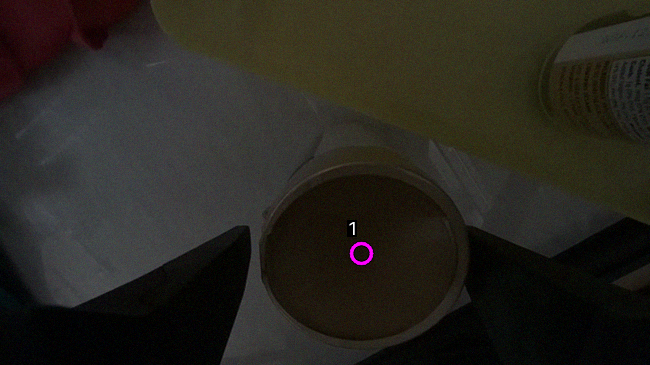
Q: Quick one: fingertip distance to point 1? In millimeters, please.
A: 15 mm from the fingertips.
